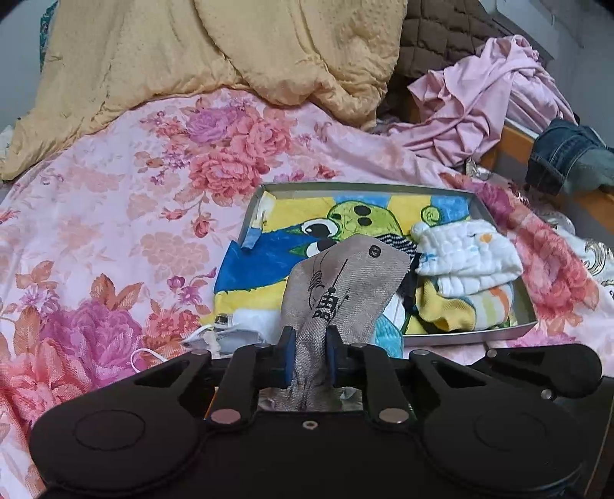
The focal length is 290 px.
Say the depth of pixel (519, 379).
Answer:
around 12.7 centimeters
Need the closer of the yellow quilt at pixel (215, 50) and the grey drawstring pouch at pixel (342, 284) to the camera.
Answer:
the grey drawstring pouch
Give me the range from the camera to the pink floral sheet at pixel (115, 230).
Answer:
around 34.2 centimeters
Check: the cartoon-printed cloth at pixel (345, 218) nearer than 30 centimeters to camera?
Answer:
no
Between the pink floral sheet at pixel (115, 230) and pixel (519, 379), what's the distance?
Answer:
around 47.3 centimeters
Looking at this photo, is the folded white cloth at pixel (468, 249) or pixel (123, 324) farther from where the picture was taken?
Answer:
the folded white cloth at pixel (468, 249)
